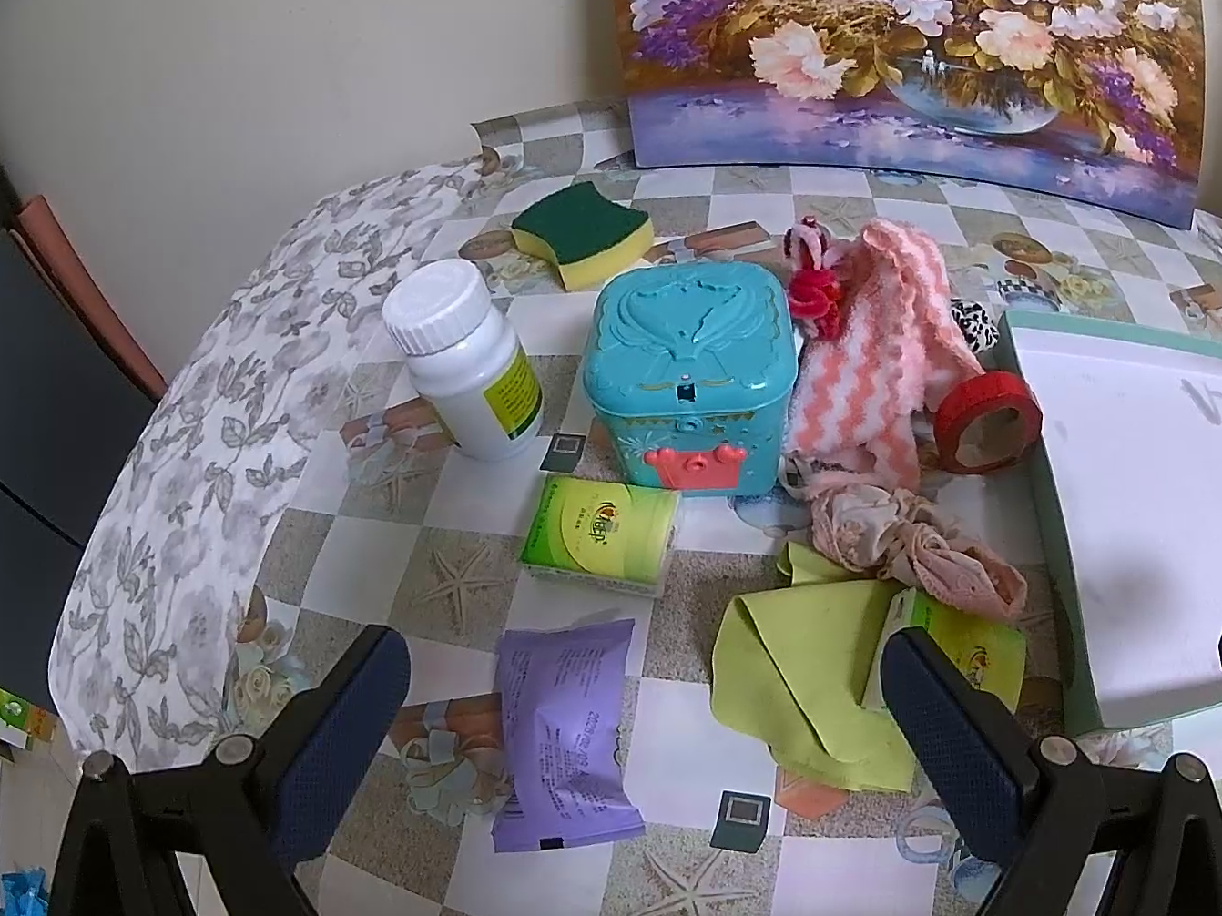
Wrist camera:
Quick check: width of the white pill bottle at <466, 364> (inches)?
approx. 2.2 inches
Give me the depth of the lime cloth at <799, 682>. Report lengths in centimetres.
approx. 19.3 centimetres
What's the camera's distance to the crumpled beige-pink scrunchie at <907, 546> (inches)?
approx. 7.7 inches
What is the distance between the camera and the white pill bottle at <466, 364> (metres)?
approx. 0.246 metres
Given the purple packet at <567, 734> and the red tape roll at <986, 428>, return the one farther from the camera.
the red tape roll
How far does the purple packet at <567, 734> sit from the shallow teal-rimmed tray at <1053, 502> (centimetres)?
approx. 23.4 centimetres
